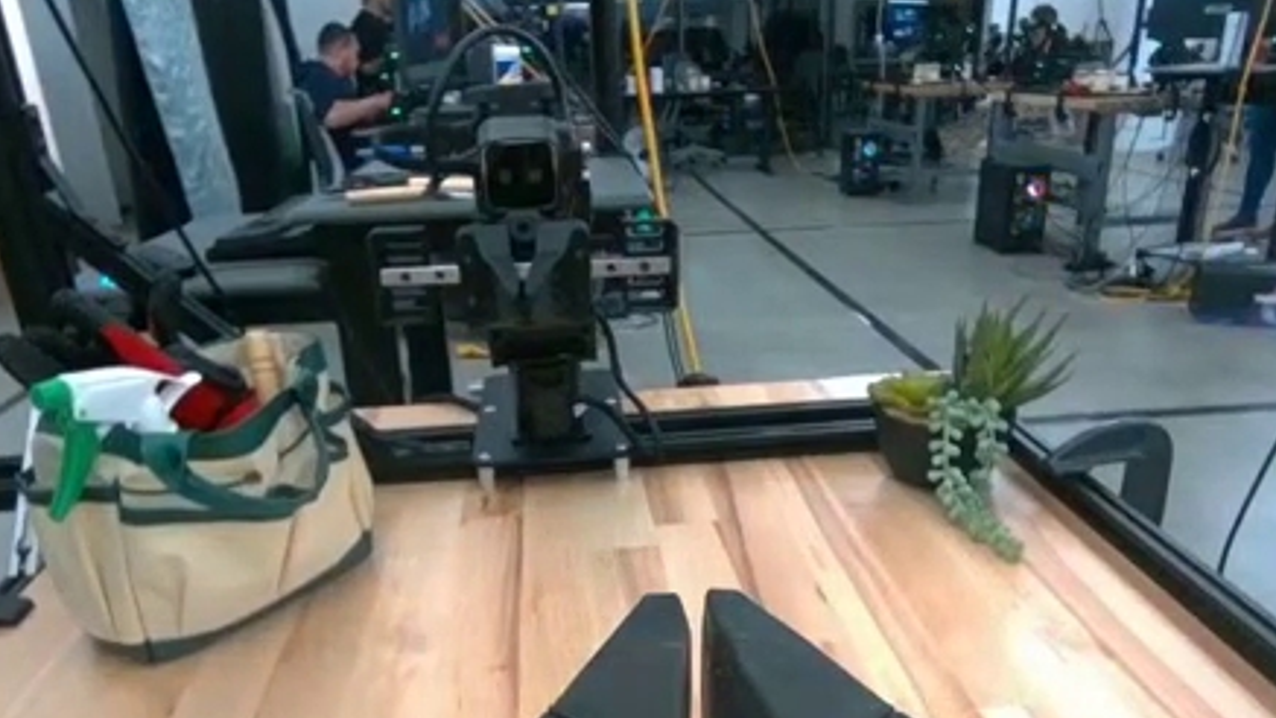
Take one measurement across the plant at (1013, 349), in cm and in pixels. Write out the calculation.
True span ≈ 8.1 cm
Edge pixels: (1013, 307), (1013, 415)
Span in pixels = 415 - 307 = 108 px
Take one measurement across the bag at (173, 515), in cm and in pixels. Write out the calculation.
True span ≈ 18.0 cm
Edge pixels: (48, 564), (355, 446)
Span in pixels = √((355 - 48)² + (564 - 446)²) = 329 px
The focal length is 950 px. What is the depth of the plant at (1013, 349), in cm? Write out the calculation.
Depth = focal length · true span / span in pixels = 950 · 8.1 / 108 = 71.2 cm
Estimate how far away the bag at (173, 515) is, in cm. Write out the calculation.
Depth = focal length · true span / span in pixels = 950 · 18.0 / 329 = 52.0 cm
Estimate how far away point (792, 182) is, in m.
7.051
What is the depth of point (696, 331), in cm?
411.3
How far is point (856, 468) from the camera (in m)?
0.750
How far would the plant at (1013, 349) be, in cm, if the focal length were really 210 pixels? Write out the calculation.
Depth = focal length · true span / span in pixels = 210 · 8.1 / 108 = 15.8 cm
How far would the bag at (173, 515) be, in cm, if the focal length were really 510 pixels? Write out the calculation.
Depth = focal length · true span / span in pixels = 510 · 18.0 / 329 = 27.9 cm
